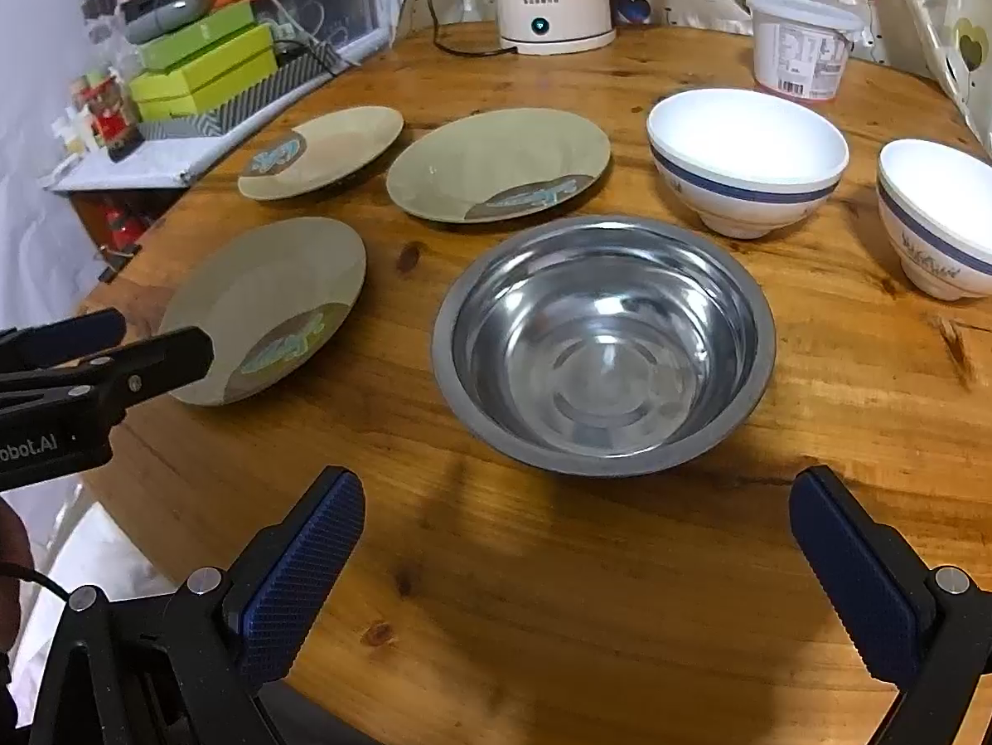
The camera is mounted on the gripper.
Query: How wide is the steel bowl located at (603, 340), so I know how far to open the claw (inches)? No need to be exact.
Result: Approx. 5 inches
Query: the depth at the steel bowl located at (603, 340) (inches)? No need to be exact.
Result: Approx. 9 inches
